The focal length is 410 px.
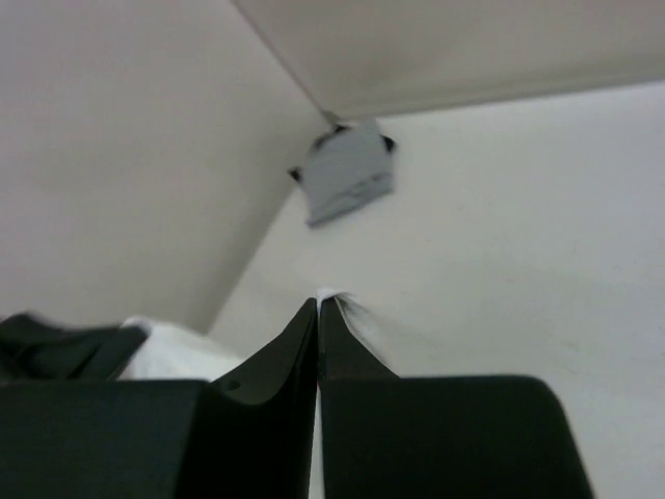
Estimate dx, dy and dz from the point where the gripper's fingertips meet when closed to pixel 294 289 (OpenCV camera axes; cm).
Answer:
(-6.5, 4.5, 57.7)

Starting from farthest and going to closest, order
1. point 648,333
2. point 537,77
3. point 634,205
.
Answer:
point 537,77
point 634,205
point 648,333

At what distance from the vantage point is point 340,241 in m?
0.719

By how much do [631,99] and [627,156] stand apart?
9.6 cm

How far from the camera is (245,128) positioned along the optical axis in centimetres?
89.1

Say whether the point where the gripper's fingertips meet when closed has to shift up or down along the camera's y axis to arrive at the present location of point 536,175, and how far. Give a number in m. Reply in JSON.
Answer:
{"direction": "up", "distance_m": 0.125}

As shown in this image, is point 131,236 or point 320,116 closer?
point 131,236

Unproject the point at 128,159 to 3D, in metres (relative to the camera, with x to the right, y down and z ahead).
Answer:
(-0.371, -0.169, 0.731)

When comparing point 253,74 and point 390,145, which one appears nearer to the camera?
point 390,145

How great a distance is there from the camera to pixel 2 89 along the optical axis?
0.595 meters

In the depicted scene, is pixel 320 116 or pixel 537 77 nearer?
pixel 537 77

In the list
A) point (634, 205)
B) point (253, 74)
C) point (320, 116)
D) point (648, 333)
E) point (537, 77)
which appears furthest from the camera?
point (320, 116)

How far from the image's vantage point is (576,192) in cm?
50.2

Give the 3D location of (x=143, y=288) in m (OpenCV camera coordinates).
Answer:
(-0.367, 0.068, 0.784)

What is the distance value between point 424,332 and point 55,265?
23.80 inches

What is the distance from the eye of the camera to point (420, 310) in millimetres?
548

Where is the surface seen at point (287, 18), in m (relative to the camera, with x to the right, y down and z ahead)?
(-0.090, -0.449, 0.775)

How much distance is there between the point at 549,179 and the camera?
53.5cm

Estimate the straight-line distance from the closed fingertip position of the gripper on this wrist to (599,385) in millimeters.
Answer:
367

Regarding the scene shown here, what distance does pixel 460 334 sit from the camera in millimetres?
497

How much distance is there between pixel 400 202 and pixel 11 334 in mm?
535

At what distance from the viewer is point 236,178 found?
892 mm

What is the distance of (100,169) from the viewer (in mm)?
701

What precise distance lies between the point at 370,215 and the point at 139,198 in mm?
428

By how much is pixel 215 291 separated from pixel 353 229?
36.9 cm

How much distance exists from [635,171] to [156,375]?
0.548 m

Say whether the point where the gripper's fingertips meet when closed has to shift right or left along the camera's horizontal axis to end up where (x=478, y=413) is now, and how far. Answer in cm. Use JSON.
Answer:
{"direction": "right", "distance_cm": 1.6}
